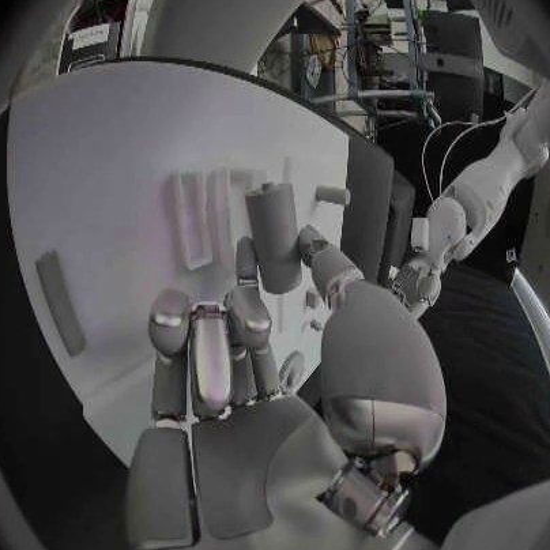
- Compare the small peg located at 332,195 with the surface at 198,203: which one is closer to the camera?
- the surface at 198,203
- Compare the surface at 203,255 with the surface at 294,357: which one is closer to the camera?
- the surface at 203,255
- Compare the surface at 413,306 with the surface at 128,192: which one is closer to the camera?
- the surface at 128,192
